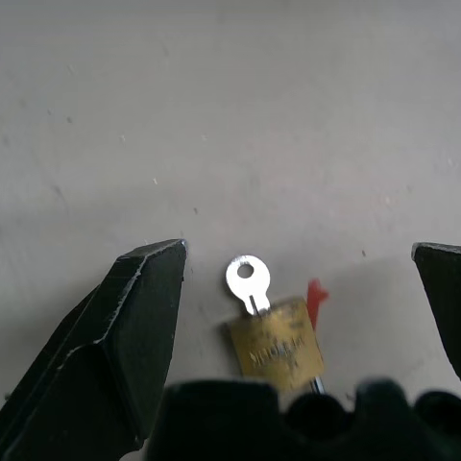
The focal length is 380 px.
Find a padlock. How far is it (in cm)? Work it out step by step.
Location: (274, 340)
Edges: (249, 255), (289, 389)
Apparent span = √((289 - 249)² + (389 - 255)²) = 140 px
True span ≈ 3.9 cm
Distance from the camera = focal length × true span / apparent span = 380 × 3.9 / 140 = 10.6 cm
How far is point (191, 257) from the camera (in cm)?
11.2
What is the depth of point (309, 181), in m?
0.126
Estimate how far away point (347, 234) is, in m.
0.126
